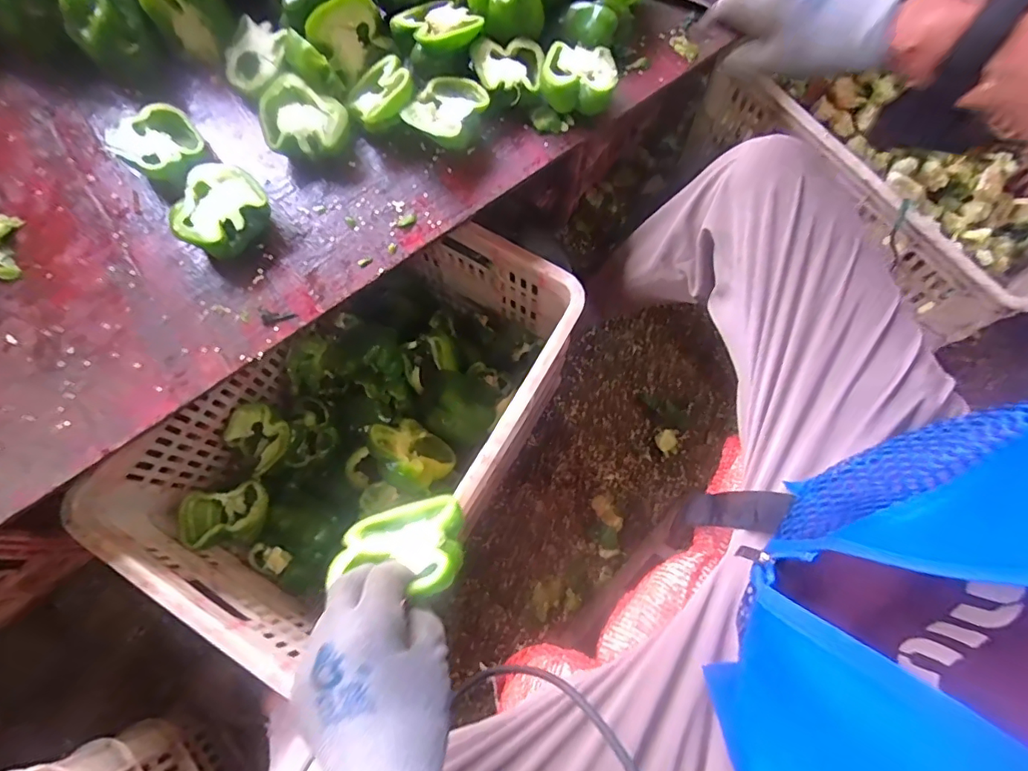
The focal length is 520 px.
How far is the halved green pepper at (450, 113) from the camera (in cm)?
56.6
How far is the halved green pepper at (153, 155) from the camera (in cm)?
56.1
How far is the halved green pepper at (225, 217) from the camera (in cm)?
53.2
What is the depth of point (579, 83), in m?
0.555
